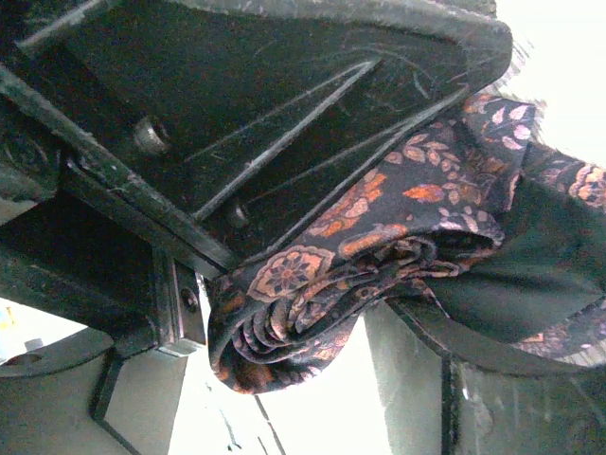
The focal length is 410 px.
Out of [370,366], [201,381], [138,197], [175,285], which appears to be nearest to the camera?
[138,197]

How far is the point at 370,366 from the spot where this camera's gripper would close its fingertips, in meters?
0.051

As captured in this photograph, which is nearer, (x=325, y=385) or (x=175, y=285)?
(x=175, y=285)

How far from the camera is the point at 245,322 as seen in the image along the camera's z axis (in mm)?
92

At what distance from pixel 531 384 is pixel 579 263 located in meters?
0.064

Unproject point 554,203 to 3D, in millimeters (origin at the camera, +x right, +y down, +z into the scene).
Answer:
(61, -6, 102)

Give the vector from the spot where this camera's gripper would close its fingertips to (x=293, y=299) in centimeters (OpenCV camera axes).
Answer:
(0.7, -0.4, -5.7)

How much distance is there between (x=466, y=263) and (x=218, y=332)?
66 mm

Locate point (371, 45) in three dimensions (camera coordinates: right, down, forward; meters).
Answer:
(0.012, -0.033, 0.075)

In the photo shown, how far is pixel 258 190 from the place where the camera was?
0.096 metres

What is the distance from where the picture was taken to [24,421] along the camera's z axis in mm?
53

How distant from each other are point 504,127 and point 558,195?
2.1cm

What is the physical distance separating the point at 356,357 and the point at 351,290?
7.7 centimetres

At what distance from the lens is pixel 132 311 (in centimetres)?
7.7

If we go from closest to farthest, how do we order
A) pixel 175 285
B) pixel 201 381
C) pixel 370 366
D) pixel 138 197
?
pixel 138 197 < pixel 175 285 < pixel 370 366 < pixel 201 381

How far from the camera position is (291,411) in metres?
0.200

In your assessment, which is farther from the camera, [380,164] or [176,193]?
[380,164]

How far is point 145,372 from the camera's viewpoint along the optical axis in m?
0.095

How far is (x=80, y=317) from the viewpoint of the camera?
2.88 inches

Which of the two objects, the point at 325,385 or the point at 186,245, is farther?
the point at 325,385

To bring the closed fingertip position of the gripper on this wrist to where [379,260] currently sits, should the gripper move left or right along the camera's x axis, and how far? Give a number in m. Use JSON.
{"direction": "right", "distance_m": 0.027}

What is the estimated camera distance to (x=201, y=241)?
81mm

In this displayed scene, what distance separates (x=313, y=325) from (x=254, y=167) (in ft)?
0.140

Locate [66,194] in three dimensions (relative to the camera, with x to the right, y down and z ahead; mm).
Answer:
(-40, -6, 68)

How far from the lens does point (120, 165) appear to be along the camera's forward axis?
6.0 cm

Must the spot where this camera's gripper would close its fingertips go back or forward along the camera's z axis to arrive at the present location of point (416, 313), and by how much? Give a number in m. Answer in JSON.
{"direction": "back", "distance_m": 0.047}

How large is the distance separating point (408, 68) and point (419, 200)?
0.088 ft
